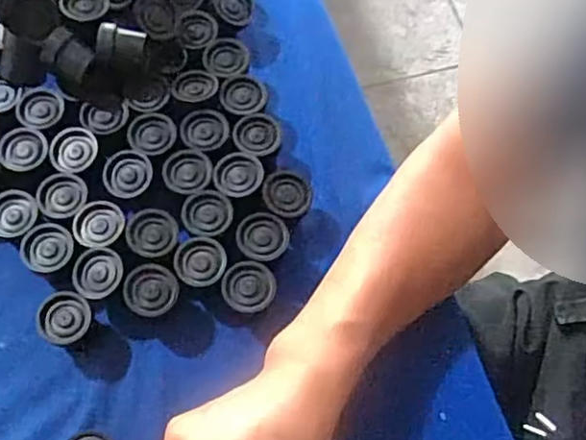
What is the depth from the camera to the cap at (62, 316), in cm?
41.5
